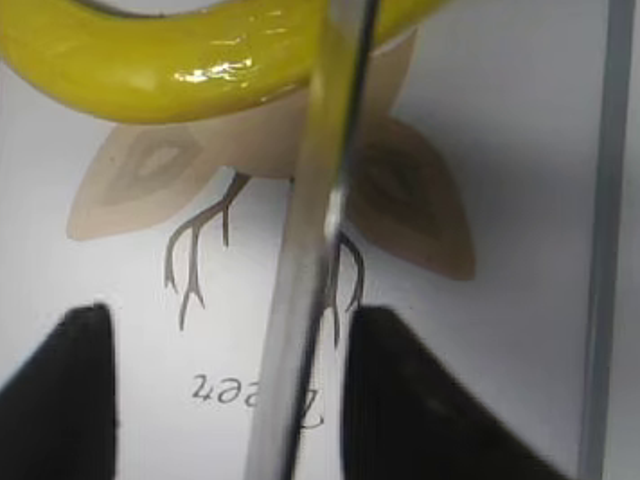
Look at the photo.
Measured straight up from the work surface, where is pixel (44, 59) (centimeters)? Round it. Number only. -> 3
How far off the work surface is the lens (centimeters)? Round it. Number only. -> 31
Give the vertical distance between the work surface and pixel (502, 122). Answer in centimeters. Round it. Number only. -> 0
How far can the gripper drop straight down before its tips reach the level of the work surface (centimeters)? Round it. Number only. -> 19
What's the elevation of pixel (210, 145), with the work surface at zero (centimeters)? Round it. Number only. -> 0
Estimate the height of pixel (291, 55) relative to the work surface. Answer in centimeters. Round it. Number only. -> 3
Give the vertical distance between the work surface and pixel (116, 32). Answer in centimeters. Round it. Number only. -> 3
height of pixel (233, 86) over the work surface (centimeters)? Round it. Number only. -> 3
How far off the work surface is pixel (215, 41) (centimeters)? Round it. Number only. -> 4
